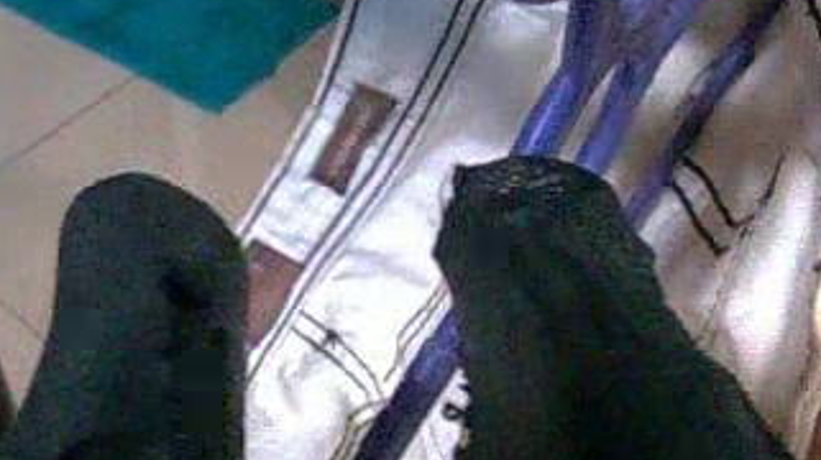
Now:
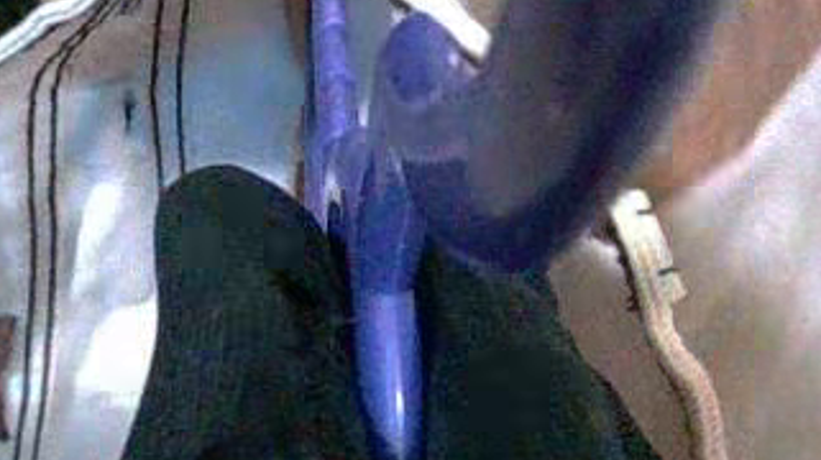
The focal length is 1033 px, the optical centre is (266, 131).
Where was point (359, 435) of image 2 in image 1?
on the gripper
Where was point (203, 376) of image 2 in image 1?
on the gripper
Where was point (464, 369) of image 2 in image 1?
on the gripper
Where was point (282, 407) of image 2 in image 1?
on the gripper
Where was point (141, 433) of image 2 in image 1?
on the gripper
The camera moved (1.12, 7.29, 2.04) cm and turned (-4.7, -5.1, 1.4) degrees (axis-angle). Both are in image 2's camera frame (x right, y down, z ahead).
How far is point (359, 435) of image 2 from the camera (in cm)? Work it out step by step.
In image 1: it moves with the camera, so can't triangulate
Depth by eye ≈ 6.4 cm
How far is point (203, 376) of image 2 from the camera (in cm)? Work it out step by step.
In image 1: it moves with the camera, so can't triangulate
Depth by eye ≈ 6.5 cm
